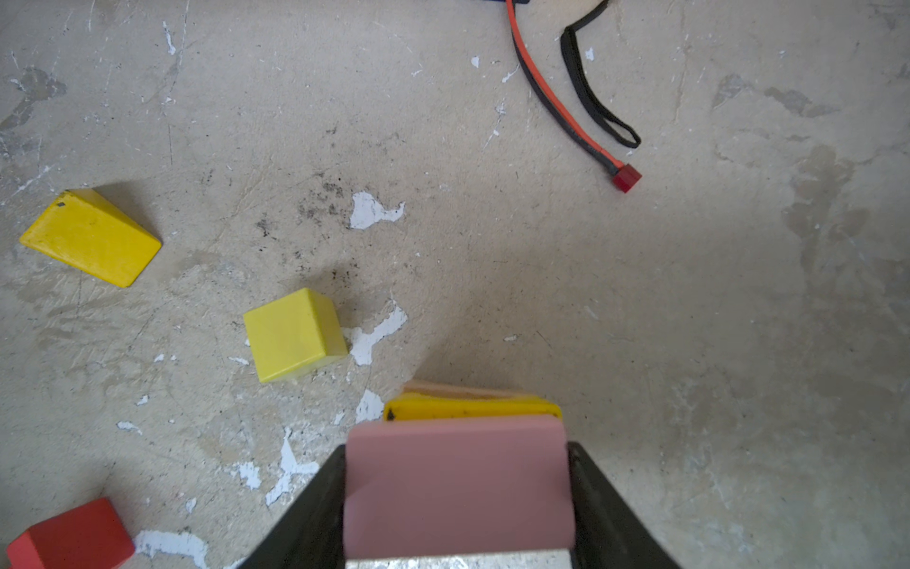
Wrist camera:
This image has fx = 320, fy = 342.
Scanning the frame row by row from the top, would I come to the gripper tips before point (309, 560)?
yes

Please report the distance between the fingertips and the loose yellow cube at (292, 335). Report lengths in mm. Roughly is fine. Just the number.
86

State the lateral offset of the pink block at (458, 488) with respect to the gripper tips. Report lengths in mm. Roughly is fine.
right 2

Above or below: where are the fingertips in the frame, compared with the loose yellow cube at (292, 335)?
below

